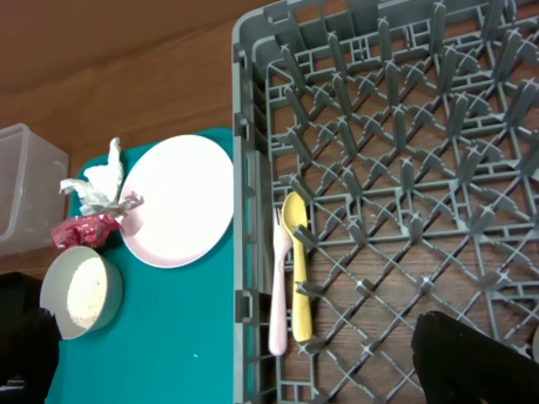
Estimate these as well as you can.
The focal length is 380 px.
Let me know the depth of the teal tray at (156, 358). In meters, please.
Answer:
Around 0.474 meters.
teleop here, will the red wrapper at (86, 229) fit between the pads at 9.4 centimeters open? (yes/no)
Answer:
Yes.
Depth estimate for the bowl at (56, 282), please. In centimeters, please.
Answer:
Approximately 54.3 centimeters.
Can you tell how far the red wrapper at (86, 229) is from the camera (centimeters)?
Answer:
I'd estimate 50.4 centimeters.
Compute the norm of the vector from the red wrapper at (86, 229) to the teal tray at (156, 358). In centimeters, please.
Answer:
Roughly 18.9 centimeters in a straight line.
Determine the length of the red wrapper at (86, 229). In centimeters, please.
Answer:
Roughly 9.9 centimeters at its longest.
